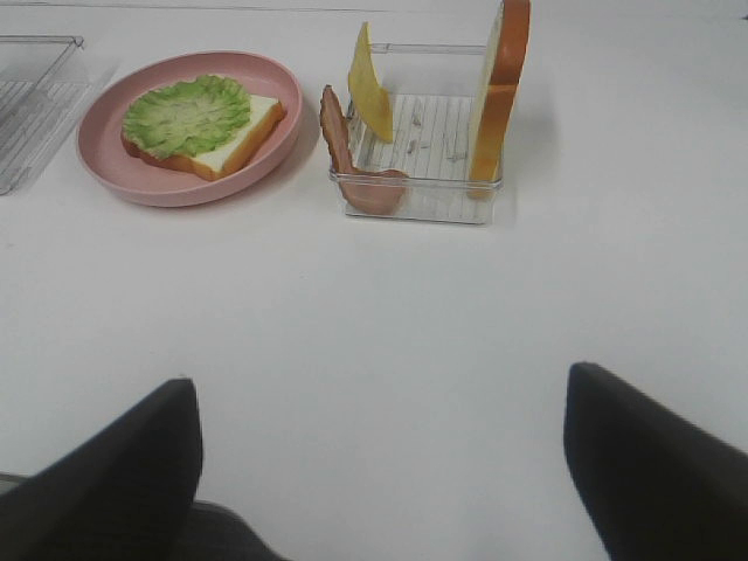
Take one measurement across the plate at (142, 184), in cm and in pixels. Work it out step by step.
Real span ~ 20.0 cm
Edges: (78, 152), (301, 107)
Apparent span = sqrt((301 - 78)**2 + (152 - 107)**2) = 227 px
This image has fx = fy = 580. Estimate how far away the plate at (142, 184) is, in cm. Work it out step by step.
Distance = focal length * real span / apparent span = 580 * 20.0 / 227 = 51.1 cm
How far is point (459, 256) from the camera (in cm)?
45.3
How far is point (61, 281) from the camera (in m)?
0.46
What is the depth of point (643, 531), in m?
0.09
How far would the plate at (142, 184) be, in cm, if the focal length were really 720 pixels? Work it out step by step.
Distance = focal length * real span / apparent span = 720 * 20.0 / 227 = 63.4 cm
